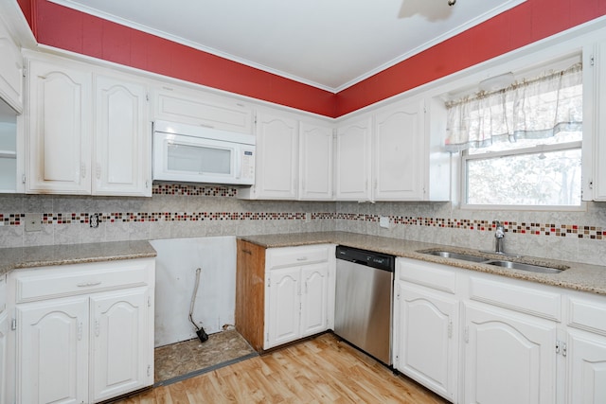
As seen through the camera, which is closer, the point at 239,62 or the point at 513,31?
the point at 513,31

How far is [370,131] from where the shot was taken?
8.77 feet

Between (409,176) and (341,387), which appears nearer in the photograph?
(341,387)

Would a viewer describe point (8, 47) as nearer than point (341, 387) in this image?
Yes

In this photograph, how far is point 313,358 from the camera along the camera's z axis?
228 centimetres

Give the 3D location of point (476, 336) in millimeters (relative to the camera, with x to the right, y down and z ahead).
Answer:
(974, 753, 1598)

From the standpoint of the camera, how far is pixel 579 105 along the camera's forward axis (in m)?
1.65

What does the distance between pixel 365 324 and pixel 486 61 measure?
6.74 feet

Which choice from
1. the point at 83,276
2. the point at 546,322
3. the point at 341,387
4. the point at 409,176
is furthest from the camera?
the point at 409,176

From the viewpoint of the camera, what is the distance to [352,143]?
9.45 feet

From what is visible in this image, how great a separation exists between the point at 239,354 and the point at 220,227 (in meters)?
1.10

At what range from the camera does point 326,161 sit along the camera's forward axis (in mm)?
3039

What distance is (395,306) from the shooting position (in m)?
2.05

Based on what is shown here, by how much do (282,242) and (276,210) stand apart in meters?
0.74

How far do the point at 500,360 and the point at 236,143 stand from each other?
2.27 meters

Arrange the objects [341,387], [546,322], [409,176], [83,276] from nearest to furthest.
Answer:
[546,322], [83,276], [341,387], [409,176]

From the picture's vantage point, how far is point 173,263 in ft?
8.04

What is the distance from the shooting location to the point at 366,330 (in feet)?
7.40

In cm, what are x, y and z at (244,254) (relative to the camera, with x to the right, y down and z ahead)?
(-53, 48, 260)

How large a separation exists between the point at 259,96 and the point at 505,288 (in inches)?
92.4

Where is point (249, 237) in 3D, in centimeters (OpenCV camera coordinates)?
(-51, 33, 272)

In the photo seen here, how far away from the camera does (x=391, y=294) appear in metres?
2.06

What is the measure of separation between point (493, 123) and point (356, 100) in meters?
1.31
